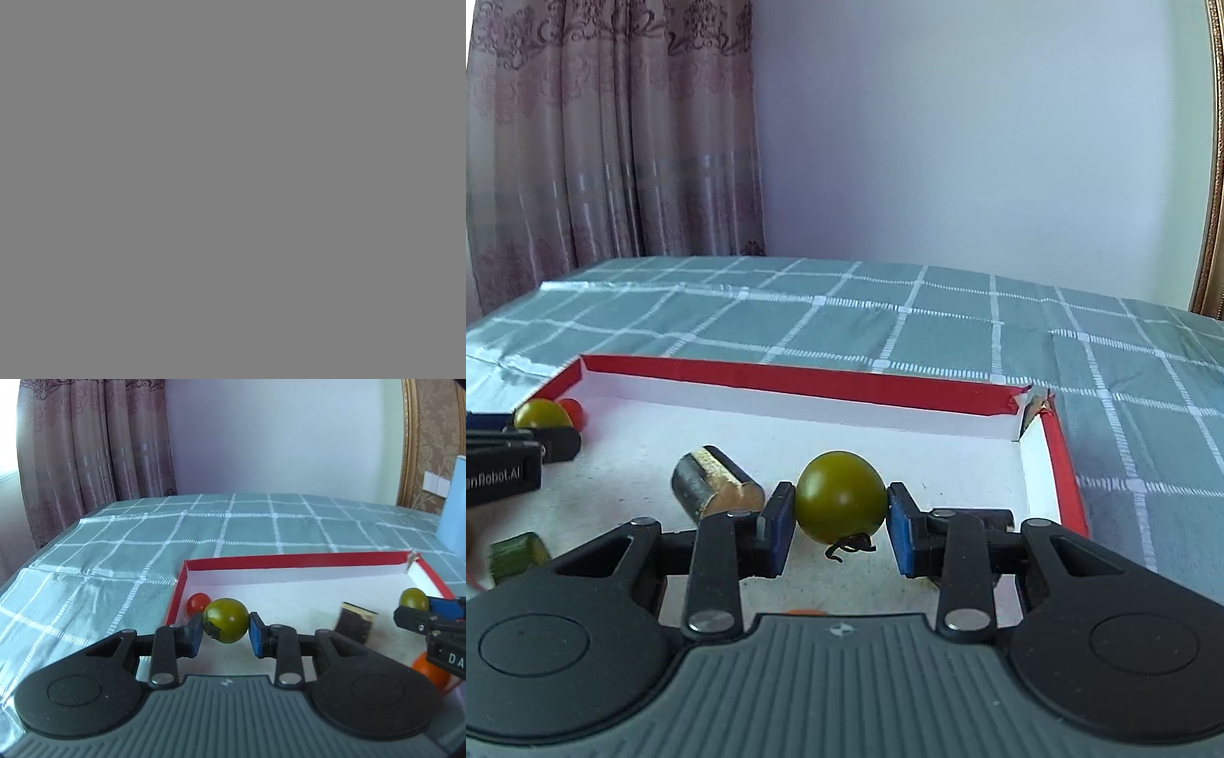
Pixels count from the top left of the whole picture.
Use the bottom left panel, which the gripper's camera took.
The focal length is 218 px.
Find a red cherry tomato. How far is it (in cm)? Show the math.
Location: (198, 603)
Edges: (185, 609), (209, 597)
Size in pixels = √((209 − 185)² + (609 − 597)²) = 27 px
Actual size ≈ 2.6 cm
Distance = focal length × actual size / size in pixels = 218 × 2.6 / 27 = 21.0 cm
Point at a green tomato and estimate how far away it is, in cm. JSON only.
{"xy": [227, 623], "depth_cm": 13.9}
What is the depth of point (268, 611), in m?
0.216
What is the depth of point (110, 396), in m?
0.638
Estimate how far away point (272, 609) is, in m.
0.218
